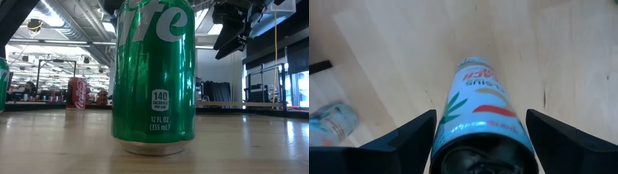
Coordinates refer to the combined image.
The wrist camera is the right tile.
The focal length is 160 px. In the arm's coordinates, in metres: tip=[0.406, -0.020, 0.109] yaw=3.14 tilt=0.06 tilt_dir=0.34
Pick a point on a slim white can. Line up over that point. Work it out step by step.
Slim white can: pixel (481, 120)
Going straight down, the gripper lands at: (479, 115)
Offset right in the image ≈ 0.000 m
Offset up in the image ≈ 0.016 m (measured parallel to the ground, though from here the point appears below the landing spot)
Image right, in the arm's axes = (cos(yaw), sin(yaw)) = (cos(3.14), sin(3.14)) = (-1.000, 0.002)
Image up, in the arm's axes = (-sin(yaw), cos(yaw)) = (-0.002, -1.000)
Move = offset right × image right + offset up × image up = 0.000 × (-1.000, 0.002) + 0.016 × (-0.002, -1.000) = (0.000, -0.016) m
New position = tip + move = (0.406, -0.020) + (0.000, -0.016) = (0.406, -0.036) m
Distance to move = √(0.000² + (-0.016)²) = 0.016 m
Lined up before the move (within 0.02 m)? 0.016 < 0.02, so yes
